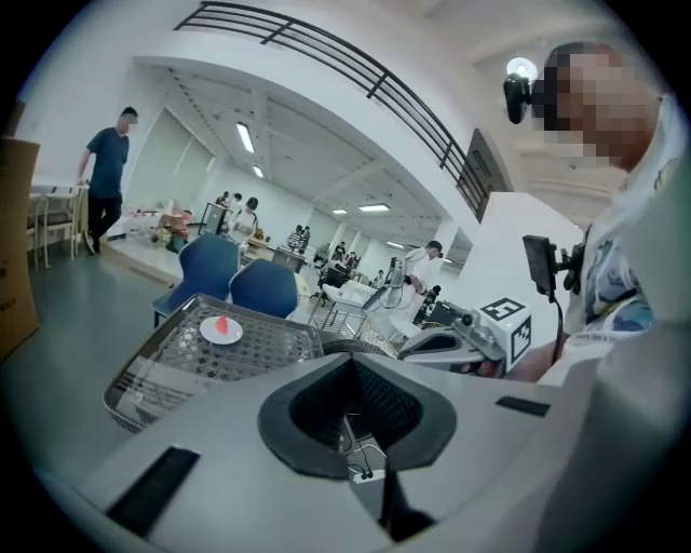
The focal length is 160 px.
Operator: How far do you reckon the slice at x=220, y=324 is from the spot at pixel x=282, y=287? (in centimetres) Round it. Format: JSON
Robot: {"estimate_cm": 58}
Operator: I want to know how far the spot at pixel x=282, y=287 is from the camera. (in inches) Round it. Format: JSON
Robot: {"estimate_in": 42}
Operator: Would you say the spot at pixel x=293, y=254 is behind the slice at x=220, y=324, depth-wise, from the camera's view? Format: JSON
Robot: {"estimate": true}
